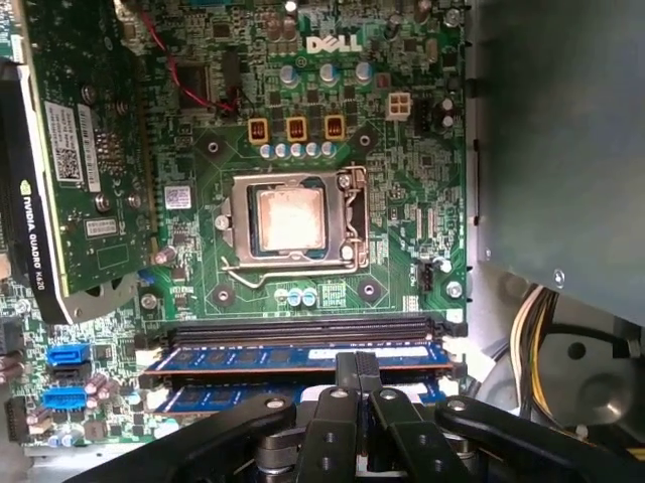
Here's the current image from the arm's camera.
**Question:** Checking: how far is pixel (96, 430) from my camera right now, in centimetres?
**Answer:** Approx. 21.3 cm

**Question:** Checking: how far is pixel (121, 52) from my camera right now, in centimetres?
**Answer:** Approx. 17.5 cm

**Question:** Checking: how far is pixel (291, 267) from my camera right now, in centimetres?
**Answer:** Approx. 20.1 cm

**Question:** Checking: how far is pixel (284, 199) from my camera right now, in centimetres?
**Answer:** Approx. 19.5 cm

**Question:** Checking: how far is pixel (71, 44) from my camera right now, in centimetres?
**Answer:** Approx. 14.1 cm

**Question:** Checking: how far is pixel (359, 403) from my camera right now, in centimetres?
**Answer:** Approx. 12.2 cm

